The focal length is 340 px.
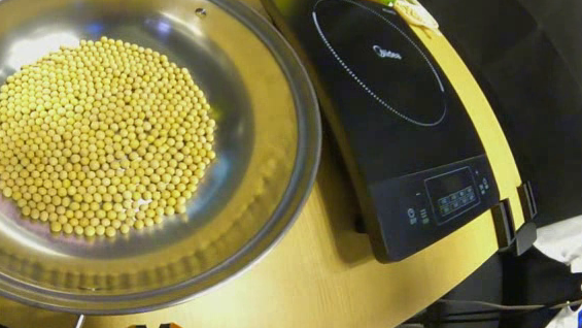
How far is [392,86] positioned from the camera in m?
0.326

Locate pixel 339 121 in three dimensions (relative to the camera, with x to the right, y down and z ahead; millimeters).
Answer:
(41, -38, 266)

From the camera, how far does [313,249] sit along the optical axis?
0.256m

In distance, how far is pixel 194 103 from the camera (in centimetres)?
23.7

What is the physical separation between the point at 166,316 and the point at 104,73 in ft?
0.660

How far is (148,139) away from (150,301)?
0.127 metres

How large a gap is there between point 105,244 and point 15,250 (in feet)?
0.176

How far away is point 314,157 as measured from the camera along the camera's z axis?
203 millimetres

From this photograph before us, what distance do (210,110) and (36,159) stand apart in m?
0.131

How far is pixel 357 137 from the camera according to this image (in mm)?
265

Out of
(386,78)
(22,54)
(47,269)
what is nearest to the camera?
(47,269)

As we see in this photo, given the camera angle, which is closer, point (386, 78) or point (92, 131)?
point (92, 131)

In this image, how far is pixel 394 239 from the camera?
24.1cm

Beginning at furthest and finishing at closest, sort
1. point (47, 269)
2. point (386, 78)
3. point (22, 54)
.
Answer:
point (386, 78), point (22, 54), point (47, 269)

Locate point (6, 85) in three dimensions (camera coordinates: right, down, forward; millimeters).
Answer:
(-195, -71, 168)

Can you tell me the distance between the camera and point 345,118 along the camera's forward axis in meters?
0.268

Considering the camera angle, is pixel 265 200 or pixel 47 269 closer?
pixel 47 269

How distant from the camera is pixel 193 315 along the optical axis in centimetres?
19.0

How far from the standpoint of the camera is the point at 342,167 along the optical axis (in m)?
0.302

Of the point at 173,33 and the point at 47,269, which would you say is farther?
the point at 173,33

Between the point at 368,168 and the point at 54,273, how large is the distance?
226mm

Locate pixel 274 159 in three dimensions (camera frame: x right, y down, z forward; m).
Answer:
(-0.010, -0.003, 0.213)

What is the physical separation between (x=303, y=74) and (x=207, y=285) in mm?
166
